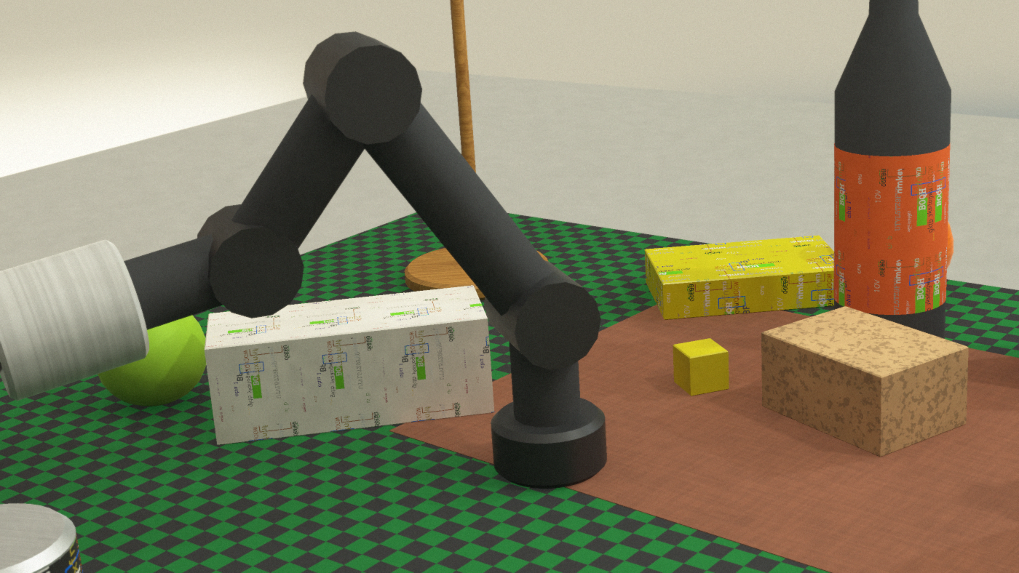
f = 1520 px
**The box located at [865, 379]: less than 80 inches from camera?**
Yes

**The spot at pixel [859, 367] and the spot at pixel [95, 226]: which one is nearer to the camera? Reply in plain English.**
Measured from the camera, the closer of the spot at pixel [859, 367] and the spot at pixel [95, 226] is the spot at pixel [859, 367].

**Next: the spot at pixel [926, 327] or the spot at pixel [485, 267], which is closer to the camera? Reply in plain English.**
Between the spot at pixel [926, 327] and the spot at pixel [485, 267], the one that comes first in depth is the spot at pixel [485, 267].

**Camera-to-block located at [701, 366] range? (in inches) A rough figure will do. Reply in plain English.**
Relative to the camera, the block located at [701, 366] sits at a depth of 40 inches.

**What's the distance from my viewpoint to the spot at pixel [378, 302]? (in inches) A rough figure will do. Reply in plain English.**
Measured from the camera, the spot at pixel [378, 302] is 41 inches away.

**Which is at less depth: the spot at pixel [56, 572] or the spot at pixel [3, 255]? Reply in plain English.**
For the spot at pixel [56, 572] versus the spot at pixel [3, 255], closer to the camera is the spot at pixel [56, 572].

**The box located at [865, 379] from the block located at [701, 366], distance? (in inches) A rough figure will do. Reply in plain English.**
In the real scene, the box located at [865, 379] and the block located at [701, 366] are separated by 5 inches, point to point.

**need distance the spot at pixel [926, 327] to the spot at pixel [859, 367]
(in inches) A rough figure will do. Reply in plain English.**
A string stretched from the spot at pixel [926, 327] to the spot at pixel [859, 367] would measure 6 inches.

